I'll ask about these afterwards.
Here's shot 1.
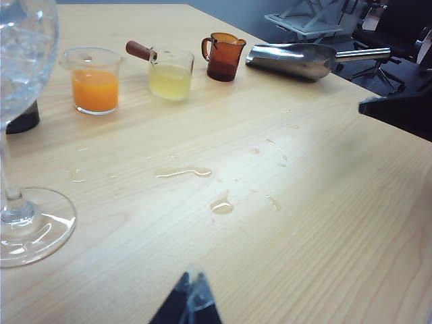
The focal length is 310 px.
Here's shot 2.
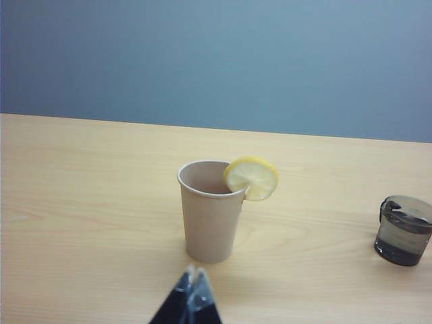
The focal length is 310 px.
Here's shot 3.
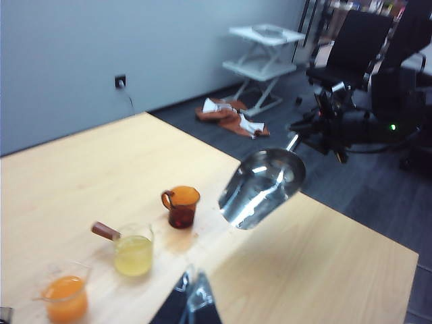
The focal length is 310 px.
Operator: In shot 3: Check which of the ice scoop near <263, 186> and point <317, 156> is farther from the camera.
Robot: Point <317, 156>
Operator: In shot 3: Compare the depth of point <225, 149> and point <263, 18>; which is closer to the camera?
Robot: Point <225, 149>
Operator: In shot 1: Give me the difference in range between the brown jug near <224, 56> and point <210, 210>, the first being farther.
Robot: Roughly 0.210 metres
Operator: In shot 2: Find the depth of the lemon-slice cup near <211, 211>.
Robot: Roughly 0.293 metres
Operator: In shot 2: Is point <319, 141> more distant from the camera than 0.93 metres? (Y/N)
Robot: N
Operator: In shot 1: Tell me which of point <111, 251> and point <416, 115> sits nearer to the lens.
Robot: Point <111, 251>
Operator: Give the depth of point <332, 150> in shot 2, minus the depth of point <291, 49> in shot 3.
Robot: -3.212 metres
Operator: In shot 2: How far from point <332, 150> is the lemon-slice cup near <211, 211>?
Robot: Roughly 0.444 metres
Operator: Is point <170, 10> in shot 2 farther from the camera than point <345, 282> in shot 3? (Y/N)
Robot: Y
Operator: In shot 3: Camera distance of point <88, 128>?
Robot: Roughly 2.217 metres
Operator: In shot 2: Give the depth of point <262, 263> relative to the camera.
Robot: Roughly 0.338 metres
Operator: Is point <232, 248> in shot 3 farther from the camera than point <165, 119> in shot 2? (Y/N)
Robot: N
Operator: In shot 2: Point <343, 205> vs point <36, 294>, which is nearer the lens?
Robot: Point <36, 294>
